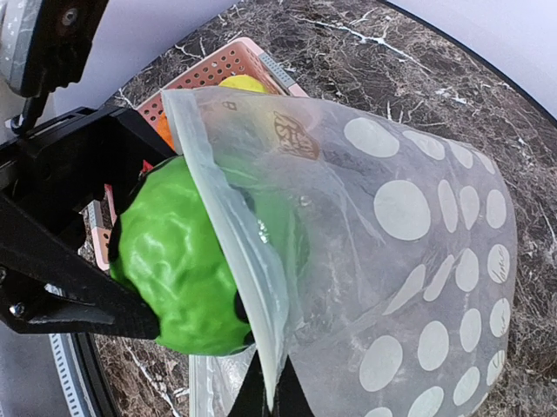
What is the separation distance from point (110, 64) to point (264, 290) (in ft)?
2.312

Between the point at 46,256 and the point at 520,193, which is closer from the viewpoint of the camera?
the point at 46,256

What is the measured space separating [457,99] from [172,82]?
15.05 inches

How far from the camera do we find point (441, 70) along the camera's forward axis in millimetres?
337

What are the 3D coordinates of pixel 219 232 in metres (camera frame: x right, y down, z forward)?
(-0.014, 0.006, 0.080)

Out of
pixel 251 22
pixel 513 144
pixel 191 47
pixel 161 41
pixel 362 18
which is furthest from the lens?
pixel 161 41

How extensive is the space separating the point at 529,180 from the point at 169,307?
0.374 metres

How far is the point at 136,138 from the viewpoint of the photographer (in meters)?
0.135

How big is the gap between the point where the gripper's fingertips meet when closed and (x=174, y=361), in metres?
0.283

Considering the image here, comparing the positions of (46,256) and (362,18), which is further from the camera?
(362,18)

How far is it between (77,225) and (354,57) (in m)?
0.414

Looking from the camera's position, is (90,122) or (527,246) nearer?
(90,122)

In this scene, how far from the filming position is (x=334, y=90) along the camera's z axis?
38.0 cm

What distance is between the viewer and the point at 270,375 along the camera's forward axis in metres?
0.071

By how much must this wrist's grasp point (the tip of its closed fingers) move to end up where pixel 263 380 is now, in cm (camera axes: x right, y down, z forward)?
(-0.2, -0.6, -2.3)

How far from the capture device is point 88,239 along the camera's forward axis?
439mm

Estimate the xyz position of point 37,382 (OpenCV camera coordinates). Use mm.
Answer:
(-436, 326, 373)

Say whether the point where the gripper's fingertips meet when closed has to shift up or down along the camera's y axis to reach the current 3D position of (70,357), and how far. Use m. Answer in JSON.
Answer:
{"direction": "down", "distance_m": 0.189}

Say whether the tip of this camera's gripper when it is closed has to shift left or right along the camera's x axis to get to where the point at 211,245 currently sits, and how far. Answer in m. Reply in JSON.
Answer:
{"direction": "left", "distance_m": 0.017}

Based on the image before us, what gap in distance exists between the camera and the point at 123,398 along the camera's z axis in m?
0.316

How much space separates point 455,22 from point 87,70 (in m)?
0.735

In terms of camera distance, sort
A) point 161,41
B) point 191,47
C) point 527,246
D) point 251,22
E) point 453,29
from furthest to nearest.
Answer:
point 161,41, point 191,47, point 251,22, point 453,29, point 527,246

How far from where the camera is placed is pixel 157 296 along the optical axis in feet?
0.273

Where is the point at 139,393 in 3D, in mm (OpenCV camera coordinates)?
(-171, 241, 313)

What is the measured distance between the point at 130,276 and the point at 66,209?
0.243 ft

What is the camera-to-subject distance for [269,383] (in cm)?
6.9

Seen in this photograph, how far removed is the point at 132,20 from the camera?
516mm
